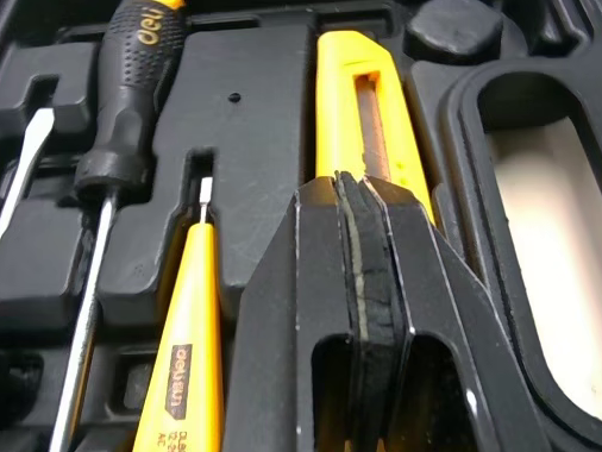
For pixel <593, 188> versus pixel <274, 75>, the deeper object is pixel <274, 75>.
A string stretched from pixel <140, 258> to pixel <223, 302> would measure 1 inch.
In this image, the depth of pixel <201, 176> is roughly 5 inches.
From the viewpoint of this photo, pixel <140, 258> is 5 inches away.
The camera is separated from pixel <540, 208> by 5 inches.
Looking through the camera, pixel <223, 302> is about 4 inches away.
